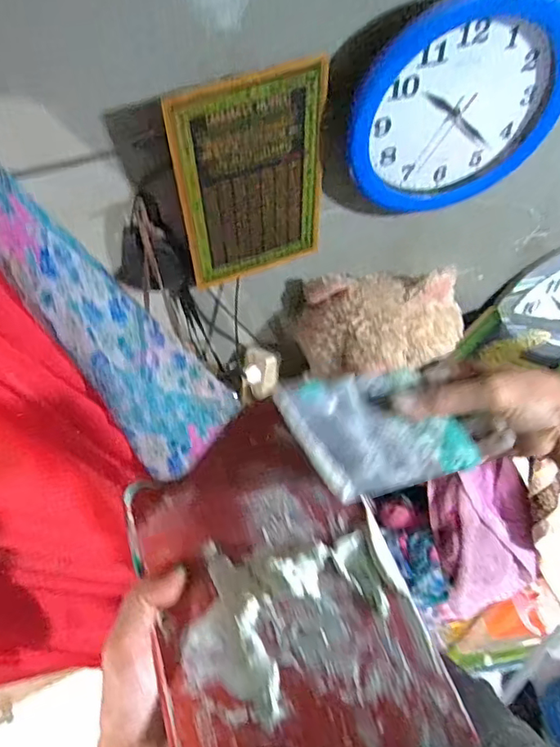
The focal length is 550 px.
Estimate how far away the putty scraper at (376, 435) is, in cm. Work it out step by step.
Opposite edges: (319, 477), (503, 424)
Physical span ~ 11.0 cm
Span in the image = sqrt((503 - 319)**2 + (477 - 424)**2) = 191 px
Distance from the camera = focal length * physical span / span in the image = 550 * 11.0 / 191 = 31.7 cm
